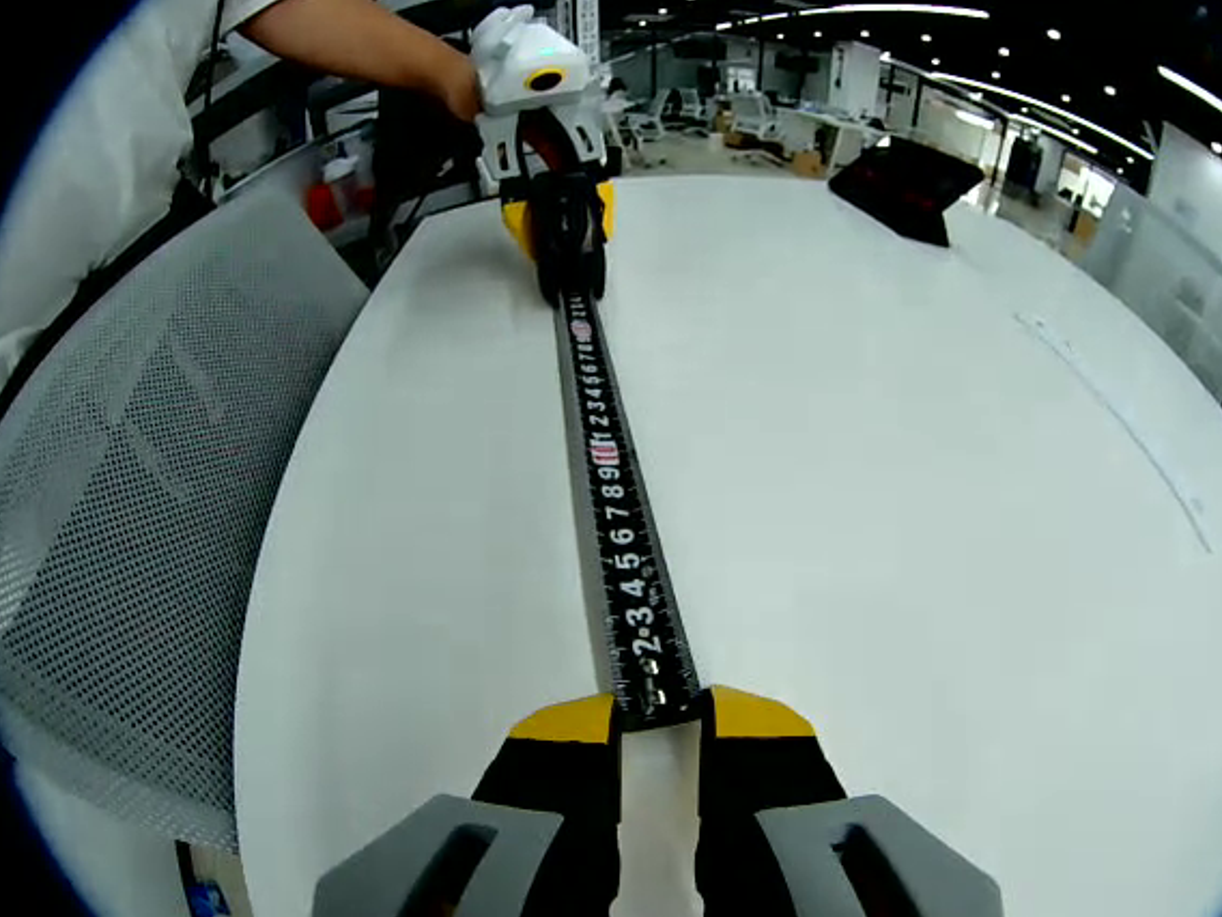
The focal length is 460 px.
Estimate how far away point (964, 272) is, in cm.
36.2
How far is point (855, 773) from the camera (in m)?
0.109
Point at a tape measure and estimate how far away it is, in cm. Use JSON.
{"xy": [644, 633], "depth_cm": 12.6}
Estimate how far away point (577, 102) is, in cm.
26.7
